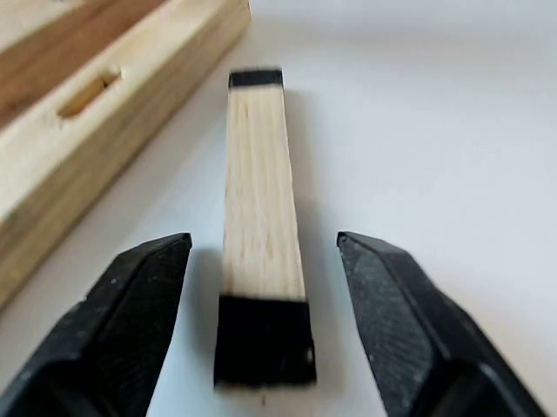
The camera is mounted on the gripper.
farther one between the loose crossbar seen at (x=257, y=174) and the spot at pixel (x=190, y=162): The spot at pixel (x=190, y=162).
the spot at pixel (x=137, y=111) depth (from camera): 11.7 cm.
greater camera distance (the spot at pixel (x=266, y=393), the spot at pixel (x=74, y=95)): The spot at pixel (x=74, y=95).
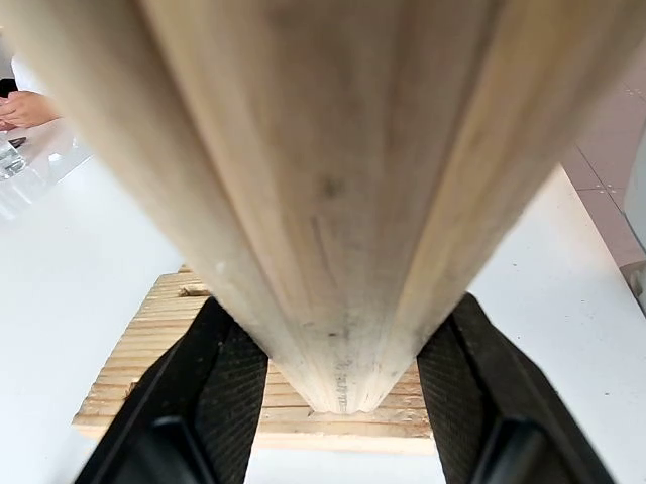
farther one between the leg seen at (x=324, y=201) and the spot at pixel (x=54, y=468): The spot at pixel (x=54, y=468).
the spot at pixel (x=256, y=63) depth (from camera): 3.0 cm.
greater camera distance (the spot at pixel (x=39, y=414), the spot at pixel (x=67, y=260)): The spot at pixel (x=67, y=260).
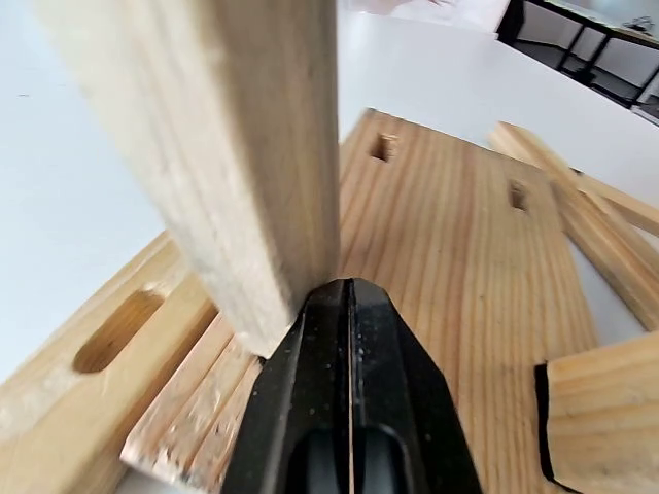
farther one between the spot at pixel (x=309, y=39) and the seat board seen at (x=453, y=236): The seat board seen at (x=453, y=236).
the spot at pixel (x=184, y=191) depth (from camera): 5.5 cm.
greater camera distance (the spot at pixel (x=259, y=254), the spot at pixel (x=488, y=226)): The spot at pixel (x=488, y=226).
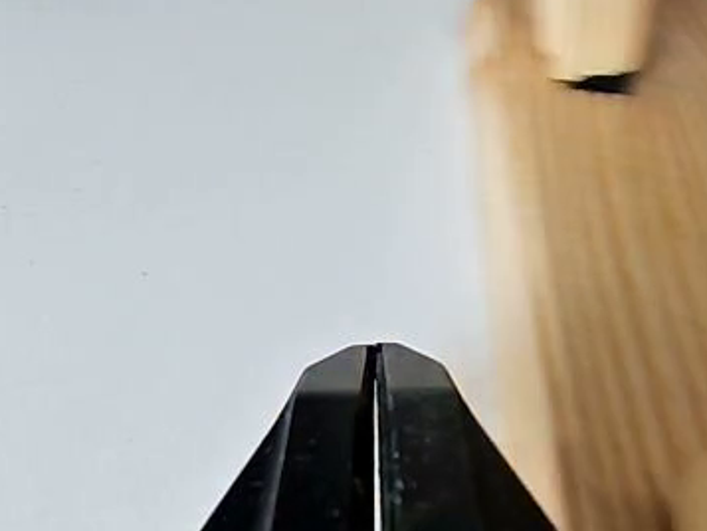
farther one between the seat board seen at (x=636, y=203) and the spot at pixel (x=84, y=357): The seat board seen at (x=636, y=203).
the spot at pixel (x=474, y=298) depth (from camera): 13.4 cm.
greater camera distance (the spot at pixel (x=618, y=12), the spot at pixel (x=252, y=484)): The spot at pixel (x=618, y=12).
